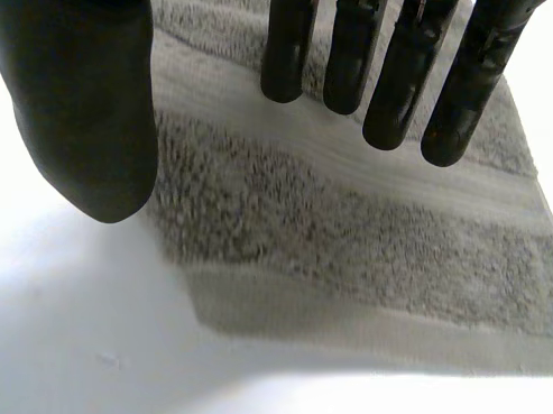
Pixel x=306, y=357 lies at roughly 14.4 centimeters from the camera.
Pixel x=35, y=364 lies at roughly 12.1 centimeters from the camera.
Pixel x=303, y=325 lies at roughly 14.9 centimeters from the camera.
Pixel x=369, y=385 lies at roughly 15.1 centimeters from the camera.
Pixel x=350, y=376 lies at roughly 14.9 centimeters from the camera.
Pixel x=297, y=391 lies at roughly 14.1 centimeters from the camera.
